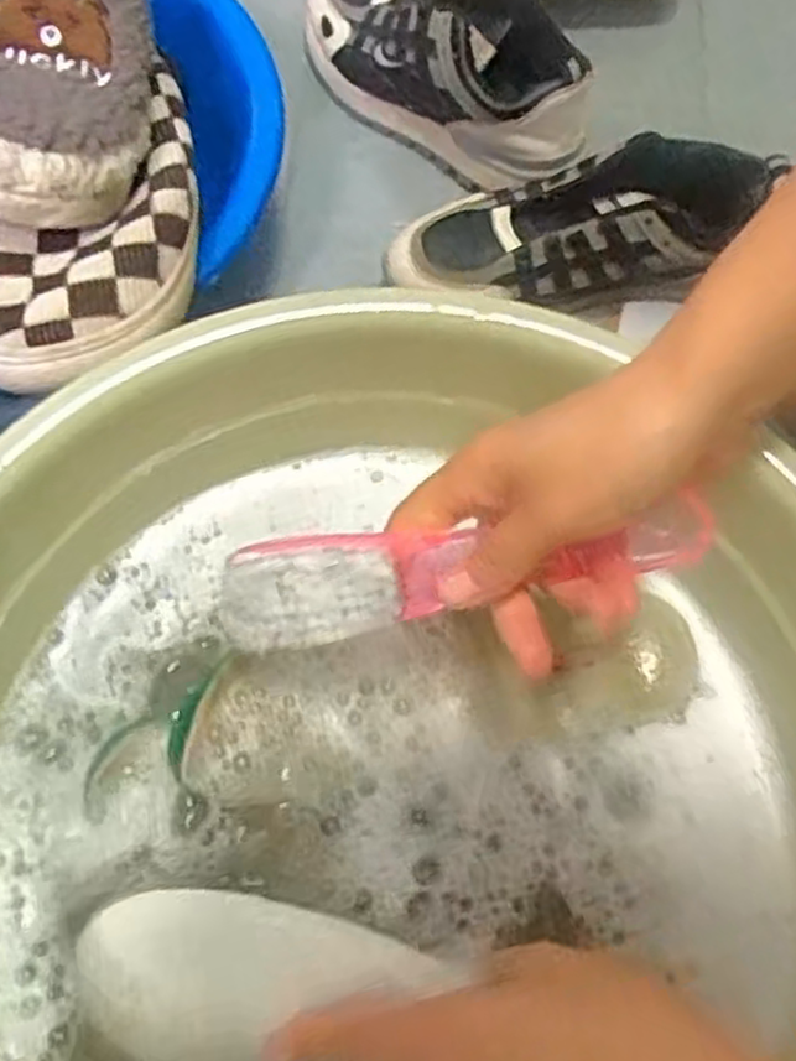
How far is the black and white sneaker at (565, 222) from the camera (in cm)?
57.9
